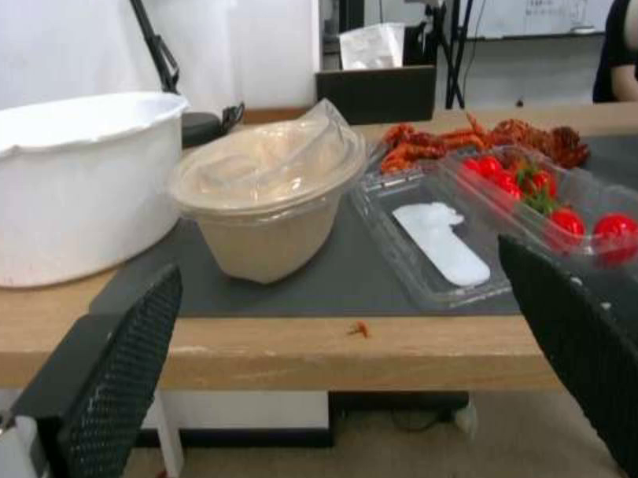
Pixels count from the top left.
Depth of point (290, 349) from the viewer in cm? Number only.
25.1
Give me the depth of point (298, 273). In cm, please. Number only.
32.2
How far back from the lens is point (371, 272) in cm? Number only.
31.7
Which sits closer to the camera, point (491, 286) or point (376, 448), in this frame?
point (491, 286)
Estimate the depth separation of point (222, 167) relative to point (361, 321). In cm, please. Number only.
6.3
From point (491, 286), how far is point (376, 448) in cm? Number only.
99.4
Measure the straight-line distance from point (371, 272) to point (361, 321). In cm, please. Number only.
5.5
